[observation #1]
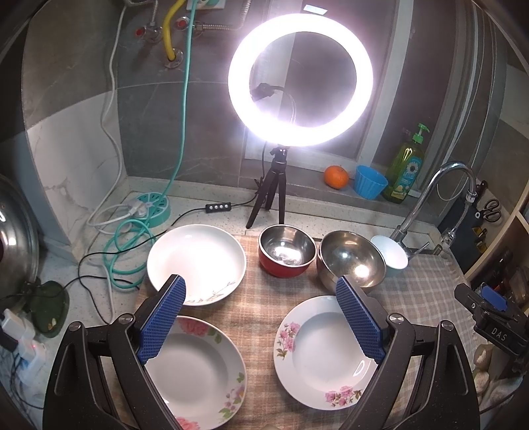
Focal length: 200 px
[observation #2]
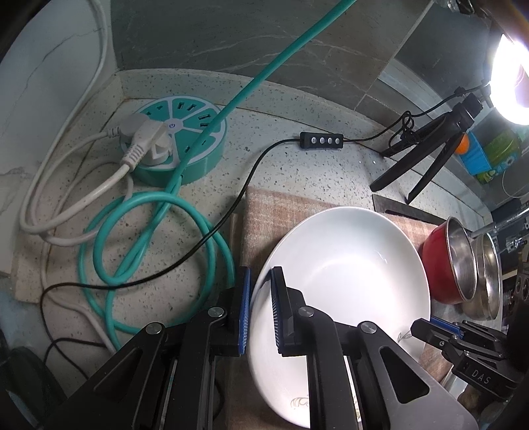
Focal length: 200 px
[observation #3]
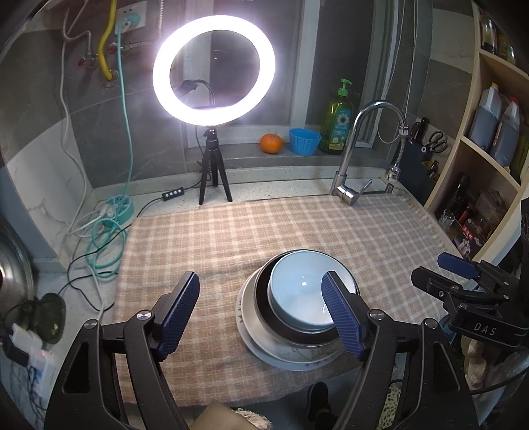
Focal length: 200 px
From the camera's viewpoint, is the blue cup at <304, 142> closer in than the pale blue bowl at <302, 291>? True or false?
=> false
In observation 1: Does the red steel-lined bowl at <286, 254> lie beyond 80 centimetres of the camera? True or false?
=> false
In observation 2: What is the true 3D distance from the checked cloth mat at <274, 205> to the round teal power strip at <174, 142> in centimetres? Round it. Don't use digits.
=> eleven centimetres
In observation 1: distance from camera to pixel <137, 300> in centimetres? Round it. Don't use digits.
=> twenty-eight centimetres
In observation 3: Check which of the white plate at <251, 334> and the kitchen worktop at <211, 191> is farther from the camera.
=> the kitchen worktop
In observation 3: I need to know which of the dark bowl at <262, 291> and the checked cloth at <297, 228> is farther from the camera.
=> the checked cloth
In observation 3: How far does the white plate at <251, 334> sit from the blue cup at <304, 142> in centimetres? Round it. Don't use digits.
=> fifty-six centimetres
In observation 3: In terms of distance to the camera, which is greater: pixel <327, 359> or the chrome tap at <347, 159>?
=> the chrome tap at <347, 159>
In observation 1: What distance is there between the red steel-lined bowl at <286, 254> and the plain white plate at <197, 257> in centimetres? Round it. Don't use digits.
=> eighteen centimetres
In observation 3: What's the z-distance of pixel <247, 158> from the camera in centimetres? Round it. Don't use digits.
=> sixty-two centimetres
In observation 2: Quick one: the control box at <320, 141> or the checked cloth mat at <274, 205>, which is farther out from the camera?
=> the control box
